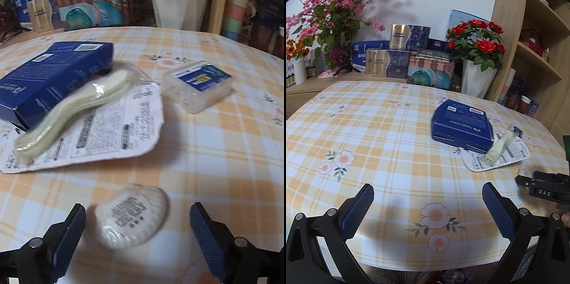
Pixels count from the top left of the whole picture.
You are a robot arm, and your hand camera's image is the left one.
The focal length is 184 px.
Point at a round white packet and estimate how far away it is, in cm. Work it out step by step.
Pixel: (132, 216)
Opposite edges: (116, 194), (148, 240)
Apparent size = √((148 − 116)² + (240 − 194)²) = 56 px
Actual size ≈ 3.7 cm
Depth = focal length × actual size ÷ apparent size = 184 × 3.7 ÷ 56 = 12.2 cm
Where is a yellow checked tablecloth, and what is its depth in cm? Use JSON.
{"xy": [257, 163], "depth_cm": 14.7}
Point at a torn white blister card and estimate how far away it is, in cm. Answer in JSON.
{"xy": [108, 130], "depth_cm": 12.3}
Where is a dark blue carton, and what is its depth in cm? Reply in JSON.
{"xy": [48, 79], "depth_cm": 14.5}
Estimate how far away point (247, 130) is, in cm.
17.0
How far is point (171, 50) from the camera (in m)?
0.28
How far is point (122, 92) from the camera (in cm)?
13.8
